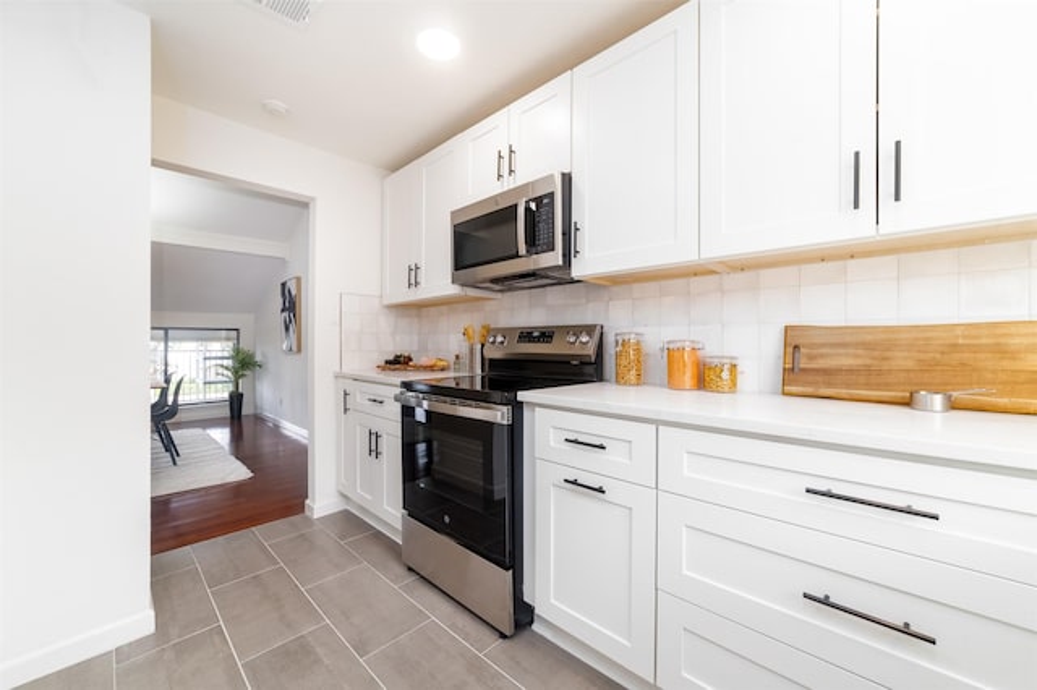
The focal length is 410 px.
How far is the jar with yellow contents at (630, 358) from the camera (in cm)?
178.3
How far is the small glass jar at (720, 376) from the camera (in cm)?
152.9
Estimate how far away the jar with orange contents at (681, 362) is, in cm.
160.7
